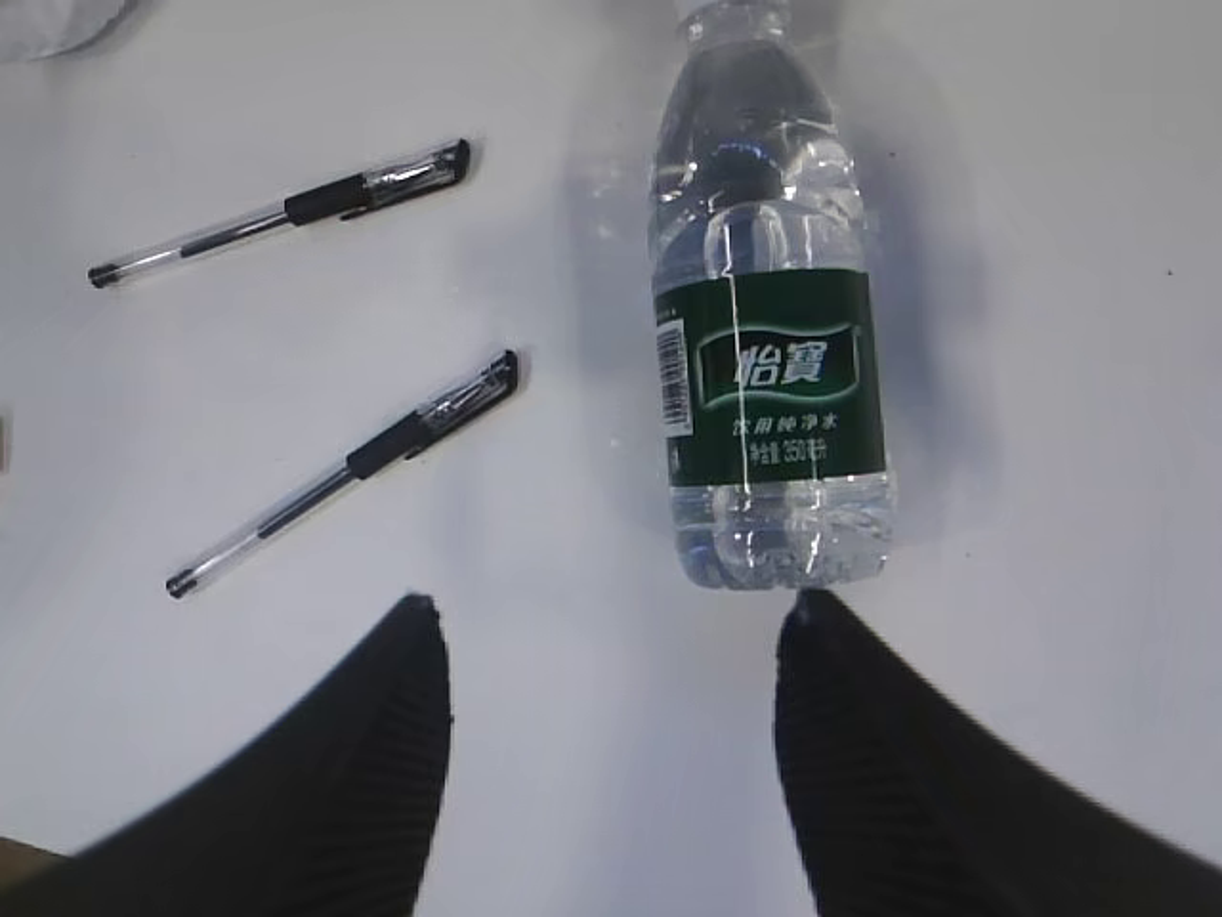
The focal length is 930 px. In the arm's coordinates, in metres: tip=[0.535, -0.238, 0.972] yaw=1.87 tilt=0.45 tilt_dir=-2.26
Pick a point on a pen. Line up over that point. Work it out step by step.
Pen: at (375, 190)
Going straight down, the gripper lands at: (720, 498)
Offset right in the picture ≈ -0.124 m
Offset up in the picture ≈ 0.094 m
Picture right, in the arm's axes = (cos(yaw), sin(yaw)) = (cos(1.87), sin(1.87)) = (-0.295, 0.956)
Picture up, in the arm's axes = (-sin(yaw), cos(yaw)) = (-0.956, -0.295)
Move = offset right · picture right + offset up · picture up = -0.124 · (-0.295, 0.956) + 0.094 · (-0.956, -0.295) = (-0.053, -0.146) m
New position = tip + move = (0.535, -0.238) + (-0.053, -0.146) = (0.482, -0.384) m
Distance to move = √((-0.053)² + (-0.146)²) = 0.155 m
Already lined up (within 0.02 m)? 0.155 ≥ 0.02, so no
